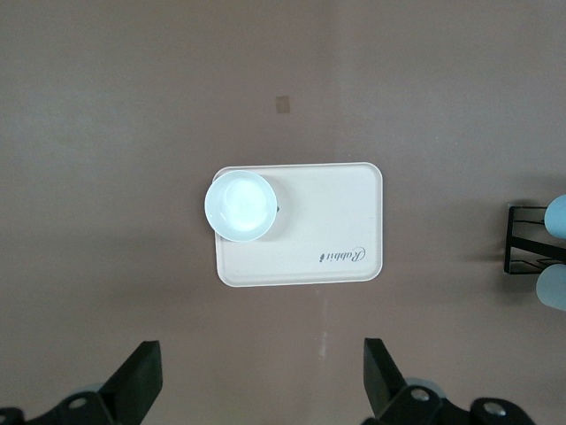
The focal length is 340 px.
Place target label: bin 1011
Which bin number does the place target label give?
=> The label gives bin 1011.
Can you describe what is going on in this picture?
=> A pale round bowl sits at the left end of a white rectangular tray on a plain brownish-grey surface. At the right edge is a black rack with two light blue rounded items. Black robot parts reach in from the bottom.
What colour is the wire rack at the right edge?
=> Black
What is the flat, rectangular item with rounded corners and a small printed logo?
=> A tray
distance from camera to the cream tray located at 327,222 in m? Format: JSON
=> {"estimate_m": 0.631}
